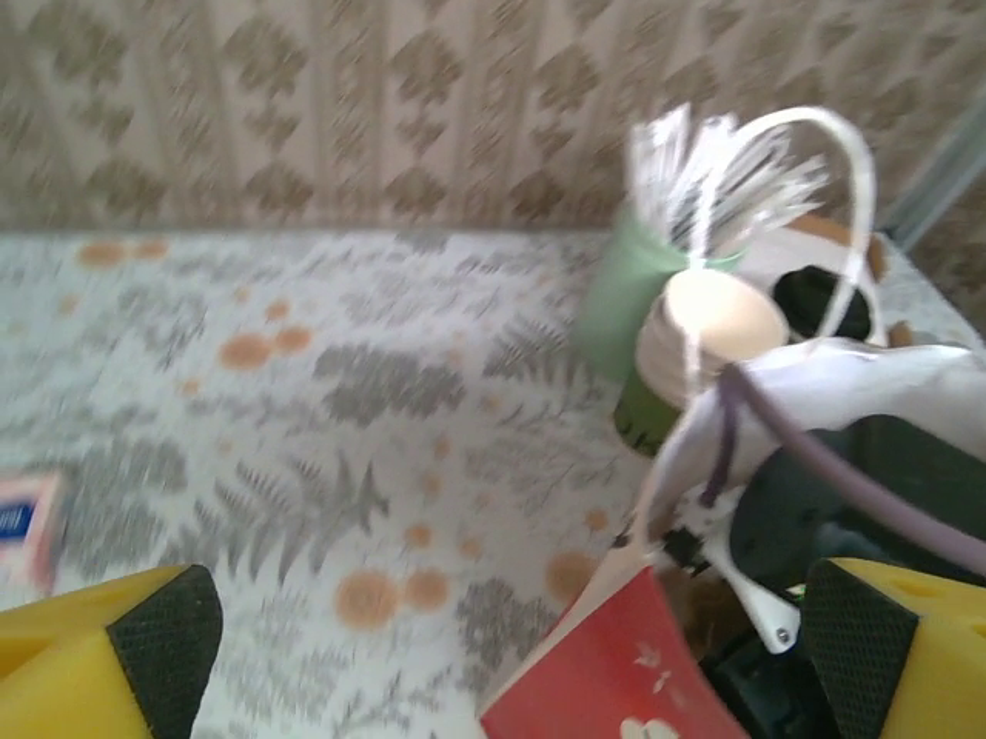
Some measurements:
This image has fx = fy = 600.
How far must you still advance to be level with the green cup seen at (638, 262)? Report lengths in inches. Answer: 15.6 in along the approach axis.
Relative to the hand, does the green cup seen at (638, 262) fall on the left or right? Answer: It's right for the green cup seen at (638, 262).
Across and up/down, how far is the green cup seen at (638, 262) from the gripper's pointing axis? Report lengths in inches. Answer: Move 4.2 in right and 2.3 in down.
